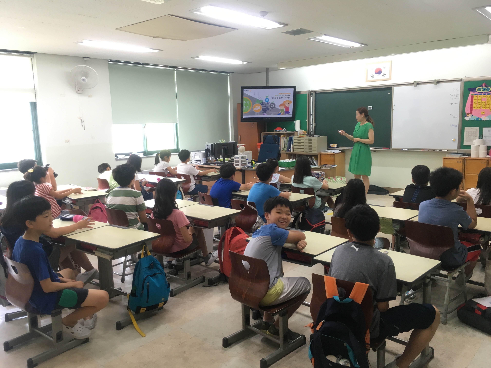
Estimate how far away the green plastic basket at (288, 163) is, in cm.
700.0
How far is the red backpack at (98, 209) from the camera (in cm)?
385.9
